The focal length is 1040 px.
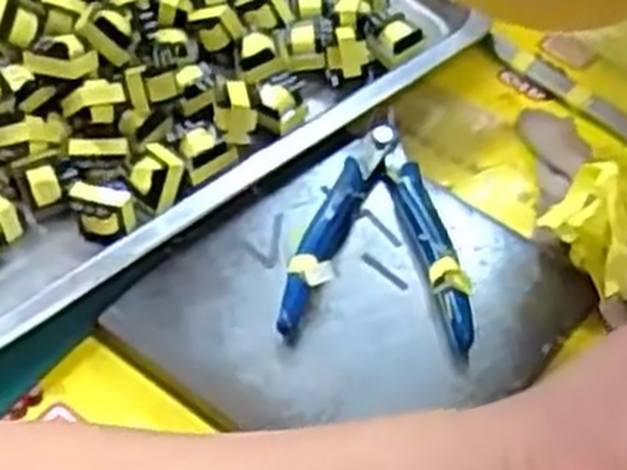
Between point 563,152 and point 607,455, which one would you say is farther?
point 563,152

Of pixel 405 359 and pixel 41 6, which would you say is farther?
pixel 41 6

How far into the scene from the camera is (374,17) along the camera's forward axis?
0.514m

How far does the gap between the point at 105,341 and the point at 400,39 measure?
0.206 m

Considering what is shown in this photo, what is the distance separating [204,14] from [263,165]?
102 mm

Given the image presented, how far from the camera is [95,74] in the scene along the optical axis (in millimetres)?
466

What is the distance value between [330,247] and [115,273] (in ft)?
0.287

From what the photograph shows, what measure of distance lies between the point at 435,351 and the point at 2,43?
0.232 meters

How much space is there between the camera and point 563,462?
0.275 m

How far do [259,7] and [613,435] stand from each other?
30.7cm

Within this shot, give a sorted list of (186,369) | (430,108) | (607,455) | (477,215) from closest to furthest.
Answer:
(607,455) < (186,369) < (477,215) < (430,108)

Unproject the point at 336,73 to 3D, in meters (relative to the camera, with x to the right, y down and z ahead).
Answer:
(0.011, -0.077, 0.504)

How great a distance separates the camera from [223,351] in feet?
1.325

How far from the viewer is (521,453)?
277 mm

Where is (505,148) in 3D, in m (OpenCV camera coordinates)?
(0.090, -0.041, 0.491)

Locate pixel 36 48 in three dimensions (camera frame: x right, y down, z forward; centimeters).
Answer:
(-11.9, -7.9, 45.8)

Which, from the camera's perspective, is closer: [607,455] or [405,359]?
[607,455]

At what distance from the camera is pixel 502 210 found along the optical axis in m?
0.464

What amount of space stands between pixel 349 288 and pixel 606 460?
0.164m

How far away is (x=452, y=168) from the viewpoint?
483 mm

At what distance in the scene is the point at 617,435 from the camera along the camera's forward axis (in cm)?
27.5

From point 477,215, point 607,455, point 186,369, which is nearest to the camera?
point 607,455

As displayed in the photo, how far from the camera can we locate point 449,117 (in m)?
0.503
